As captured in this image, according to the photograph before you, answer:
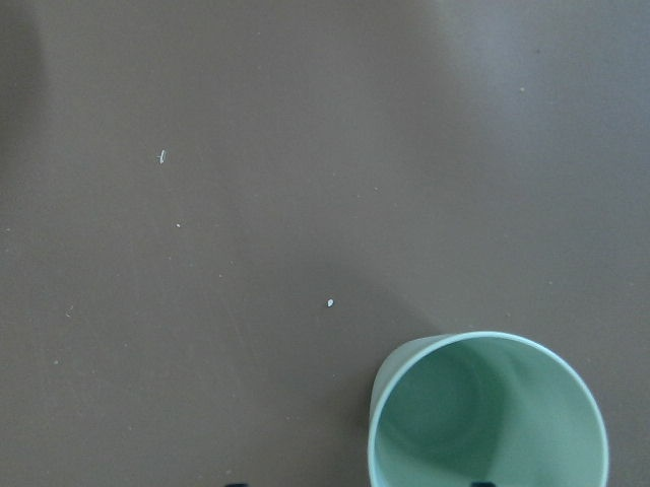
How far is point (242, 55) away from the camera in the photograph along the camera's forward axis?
0.250 meters

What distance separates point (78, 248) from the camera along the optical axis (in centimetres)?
23.9

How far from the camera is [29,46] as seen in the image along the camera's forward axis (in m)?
0.250

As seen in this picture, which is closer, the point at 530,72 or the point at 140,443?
the point at 140,443

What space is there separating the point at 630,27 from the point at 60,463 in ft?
1.210

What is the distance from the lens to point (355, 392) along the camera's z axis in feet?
0.762

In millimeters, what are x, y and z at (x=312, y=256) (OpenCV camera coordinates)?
(-7, 5, 239)

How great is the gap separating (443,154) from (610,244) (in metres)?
0.096

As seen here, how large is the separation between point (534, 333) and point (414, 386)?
6.6 cm

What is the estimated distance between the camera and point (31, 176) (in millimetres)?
243

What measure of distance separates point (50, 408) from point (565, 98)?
1.001 feet

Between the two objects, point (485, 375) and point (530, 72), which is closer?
point (485, 375)

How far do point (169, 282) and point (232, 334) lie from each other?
41 mm

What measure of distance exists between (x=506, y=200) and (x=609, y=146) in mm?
62

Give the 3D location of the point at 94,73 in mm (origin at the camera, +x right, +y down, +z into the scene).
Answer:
(-121, -91, 249)

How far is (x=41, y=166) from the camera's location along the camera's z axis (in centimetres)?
24.3

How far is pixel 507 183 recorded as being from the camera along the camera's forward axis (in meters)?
0.243

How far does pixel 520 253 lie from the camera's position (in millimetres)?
240

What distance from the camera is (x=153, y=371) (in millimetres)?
233

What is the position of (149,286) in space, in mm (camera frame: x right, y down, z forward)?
(-88, 20, 237)
